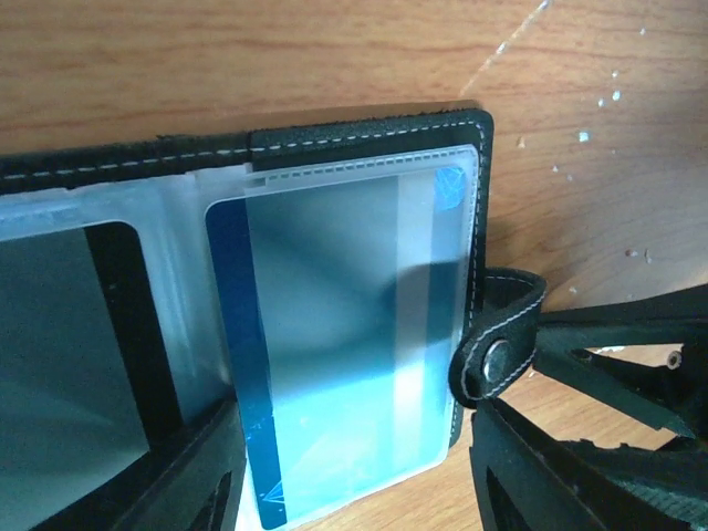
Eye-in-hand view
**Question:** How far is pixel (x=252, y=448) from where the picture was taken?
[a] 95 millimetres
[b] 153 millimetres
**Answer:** a

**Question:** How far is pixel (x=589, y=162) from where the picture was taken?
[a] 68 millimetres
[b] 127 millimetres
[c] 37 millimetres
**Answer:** b

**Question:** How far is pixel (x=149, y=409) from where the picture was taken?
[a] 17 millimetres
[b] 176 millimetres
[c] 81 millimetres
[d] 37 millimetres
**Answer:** c

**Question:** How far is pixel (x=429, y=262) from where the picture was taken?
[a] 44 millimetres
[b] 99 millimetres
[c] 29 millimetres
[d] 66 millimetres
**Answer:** b

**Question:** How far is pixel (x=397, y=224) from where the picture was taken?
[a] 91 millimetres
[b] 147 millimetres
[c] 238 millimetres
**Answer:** a

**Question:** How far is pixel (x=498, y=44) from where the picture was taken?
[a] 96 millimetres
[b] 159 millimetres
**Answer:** a

